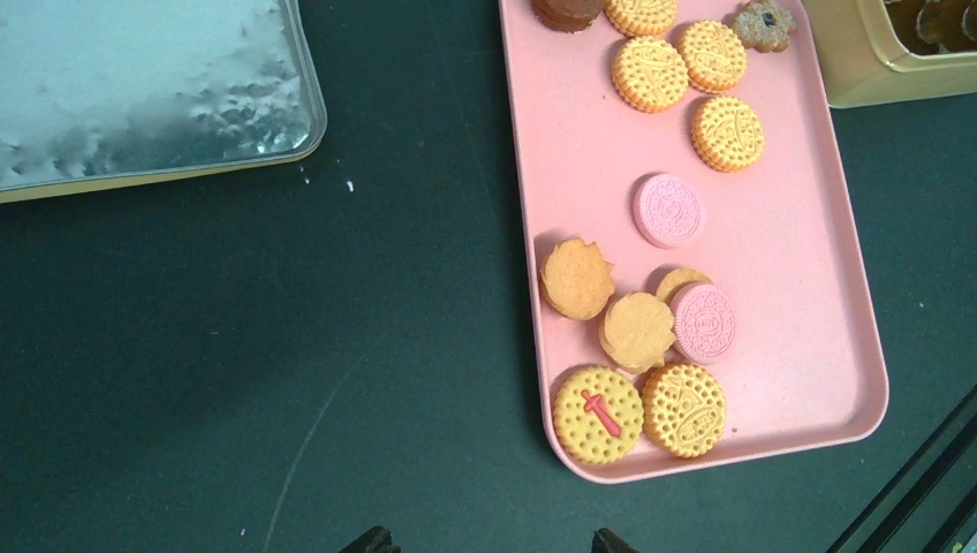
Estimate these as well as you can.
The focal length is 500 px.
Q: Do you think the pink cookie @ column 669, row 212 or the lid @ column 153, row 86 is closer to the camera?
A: the lid
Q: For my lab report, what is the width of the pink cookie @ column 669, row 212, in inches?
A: 1.7 in
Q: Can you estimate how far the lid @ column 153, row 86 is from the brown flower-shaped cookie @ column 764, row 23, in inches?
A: 14.2 in
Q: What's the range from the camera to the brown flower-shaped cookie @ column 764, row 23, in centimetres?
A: 32.8 cm
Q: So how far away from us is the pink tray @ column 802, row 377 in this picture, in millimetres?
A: 295 mm
